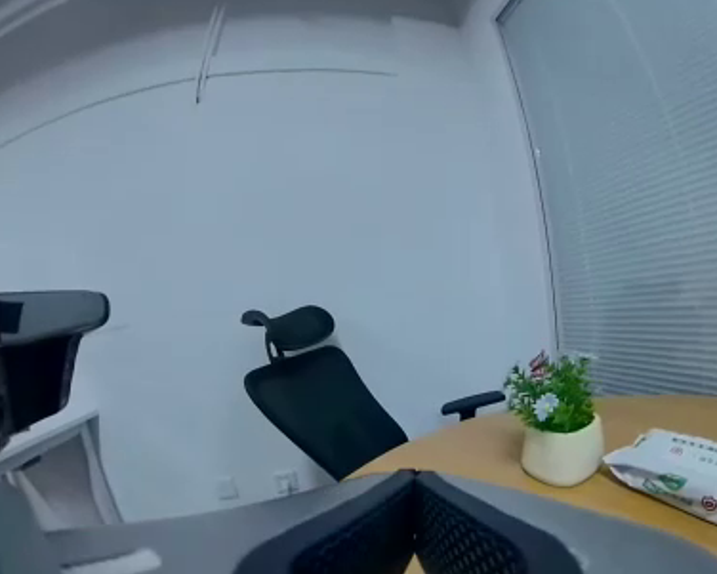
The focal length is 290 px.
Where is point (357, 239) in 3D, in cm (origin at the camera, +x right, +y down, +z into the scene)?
(-0.6, -18.4, 112.8)

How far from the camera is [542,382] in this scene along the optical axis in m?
0.313

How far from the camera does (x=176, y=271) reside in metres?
1.060

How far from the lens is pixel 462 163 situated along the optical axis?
1.208 m

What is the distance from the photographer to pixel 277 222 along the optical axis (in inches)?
43.66

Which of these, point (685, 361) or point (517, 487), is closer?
point (517, 487)

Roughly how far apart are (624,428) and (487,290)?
33.61 inches

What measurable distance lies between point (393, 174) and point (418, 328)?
0.640m

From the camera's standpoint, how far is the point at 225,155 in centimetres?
111.9

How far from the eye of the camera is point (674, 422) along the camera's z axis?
285mm

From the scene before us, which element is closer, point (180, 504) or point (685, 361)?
point (685, 361)

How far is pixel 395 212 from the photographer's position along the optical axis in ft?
3.783

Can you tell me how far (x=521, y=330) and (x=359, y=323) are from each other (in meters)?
0.671

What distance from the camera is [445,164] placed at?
1.199m

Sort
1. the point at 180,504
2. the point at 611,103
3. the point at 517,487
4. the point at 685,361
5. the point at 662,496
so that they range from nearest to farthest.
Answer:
the point at 662,496, the point at 517,487, the point at 685,361, the point at 611,103, the point at 180,504

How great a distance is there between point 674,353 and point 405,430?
0.969 m

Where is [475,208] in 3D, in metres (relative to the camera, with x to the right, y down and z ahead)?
(0.498, -0.356, 1.190)

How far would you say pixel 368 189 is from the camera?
1.154 meters

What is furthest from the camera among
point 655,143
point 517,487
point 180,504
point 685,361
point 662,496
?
point 180,504

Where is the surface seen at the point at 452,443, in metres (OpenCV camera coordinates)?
(0.170, 0.291, 0.465)

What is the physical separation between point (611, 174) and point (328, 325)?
1025mm

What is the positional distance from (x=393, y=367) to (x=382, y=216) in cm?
59.6

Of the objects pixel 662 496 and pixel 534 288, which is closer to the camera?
pixel 662 496
